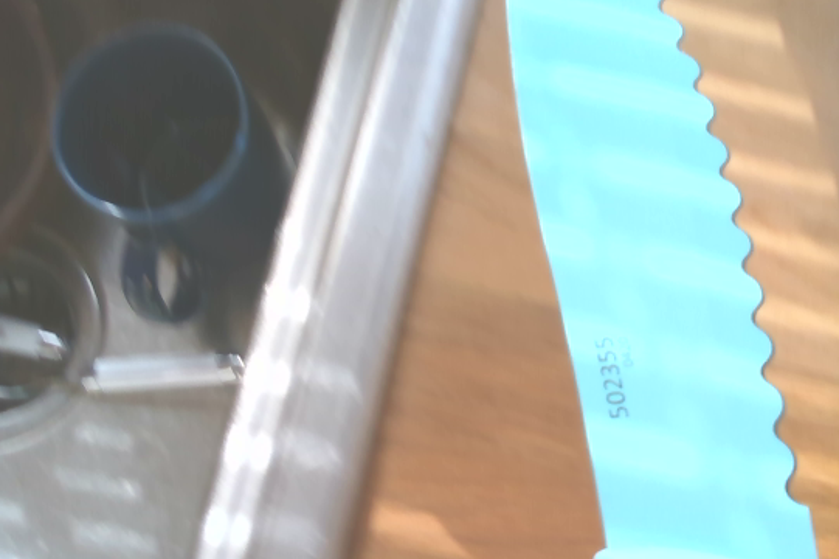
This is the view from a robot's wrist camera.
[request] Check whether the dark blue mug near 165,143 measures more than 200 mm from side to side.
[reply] no
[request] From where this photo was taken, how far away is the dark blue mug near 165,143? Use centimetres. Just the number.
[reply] 50.1
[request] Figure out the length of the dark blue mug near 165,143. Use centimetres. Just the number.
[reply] 12.3
